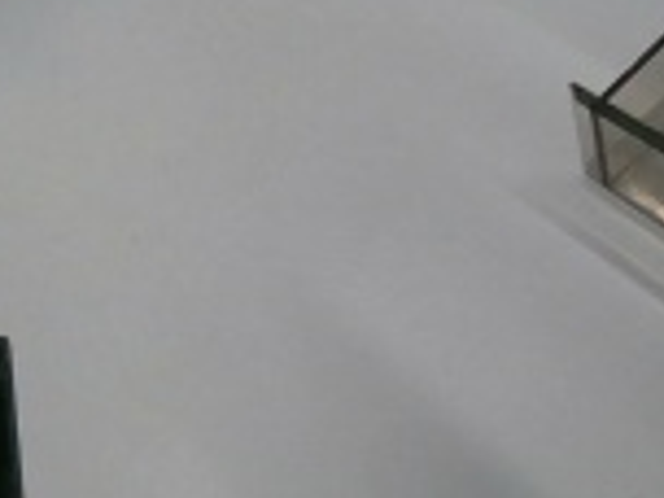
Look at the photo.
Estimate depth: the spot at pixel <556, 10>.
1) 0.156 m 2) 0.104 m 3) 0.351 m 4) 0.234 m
4

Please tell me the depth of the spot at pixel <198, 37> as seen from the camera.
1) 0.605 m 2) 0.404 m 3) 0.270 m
3

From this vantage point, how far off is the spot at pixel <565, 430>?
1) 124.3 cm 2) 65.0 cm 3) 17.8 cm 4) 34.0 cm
3

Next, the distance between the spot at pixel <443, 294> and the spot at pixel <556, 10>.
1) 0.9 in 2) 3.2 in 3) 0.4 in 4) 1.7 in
2

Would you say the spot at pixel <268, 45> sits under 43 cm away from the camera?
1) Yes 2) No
1

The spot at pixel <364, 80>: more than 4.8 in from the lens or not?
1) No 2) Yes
2

